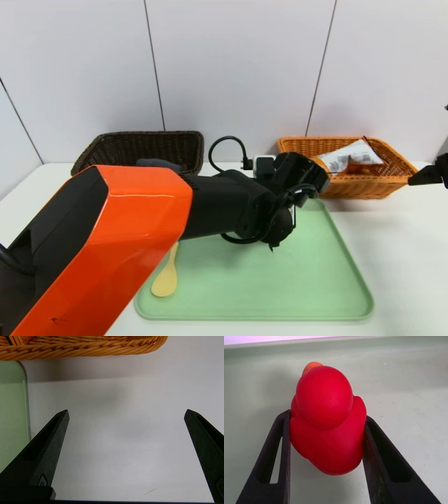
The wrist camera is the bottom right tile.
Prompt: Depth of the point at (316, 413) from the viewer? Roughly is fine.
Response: 11 cm.

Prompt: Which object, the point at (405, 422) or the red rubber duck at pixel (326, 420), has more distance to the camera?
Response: The point at (405, 422).

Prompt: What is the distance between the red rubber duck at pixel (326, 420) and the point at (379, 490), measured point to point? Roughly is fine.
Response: 4 cm.

